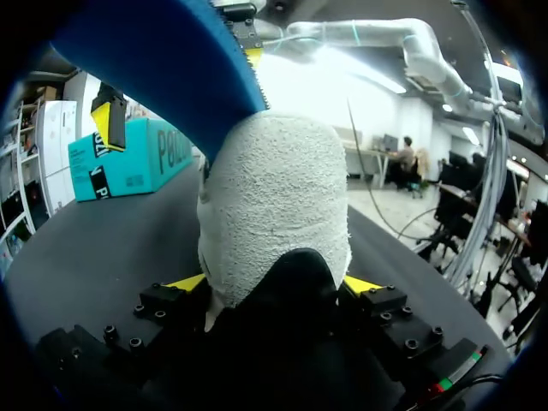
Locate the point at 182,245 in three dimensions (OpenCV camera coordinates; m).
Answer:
(-0.099, 0.038, 0.175)

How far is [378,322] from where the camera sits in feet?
0.171

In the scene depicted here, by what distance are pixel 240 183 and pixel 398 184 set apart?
429.4cm

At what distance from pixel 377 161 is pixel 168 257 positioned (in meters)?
4.216

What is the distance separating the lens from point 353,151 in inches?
120.19

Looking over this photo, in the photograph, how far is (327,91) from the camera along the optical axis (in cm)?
288.0

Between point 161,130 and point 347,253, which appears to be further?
point 161,130

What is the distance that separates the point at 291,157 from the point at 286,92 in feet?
11.131

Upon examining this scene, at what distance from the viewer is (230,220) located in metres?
0.070

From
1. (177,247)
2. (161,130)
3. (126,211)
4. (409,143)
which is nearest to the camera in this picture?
(177,247)

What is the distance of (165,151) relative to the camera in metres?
0.367

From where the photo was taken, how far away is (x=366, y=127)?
339.8 centimetres

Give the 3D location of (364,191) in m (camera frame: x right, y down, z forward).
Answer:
(1.637, -0.343, 3.018)

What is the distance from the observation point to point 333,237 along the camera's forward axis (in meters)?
0.074

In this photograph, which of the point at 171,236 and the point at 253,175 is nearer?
the point at 253,175

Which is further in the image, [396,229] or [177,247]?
[396,229]

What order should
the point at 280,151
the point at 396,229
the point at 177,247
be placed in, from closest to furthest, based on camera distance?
the point at 280,151 < the point at 177,247 < the point at 396,229

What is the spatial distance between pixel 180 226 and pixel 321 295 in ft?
0.657

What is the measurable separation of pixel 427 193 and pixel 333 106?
9.570ft

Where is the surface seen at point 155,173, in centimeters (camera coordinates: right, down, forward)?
(-25.6, -7.9, 32.2)

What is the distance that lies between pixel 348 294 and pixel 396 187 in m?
4.301

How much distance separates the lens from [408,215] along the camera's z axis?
85.44 inches

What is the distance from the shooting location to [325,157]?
7.0cm
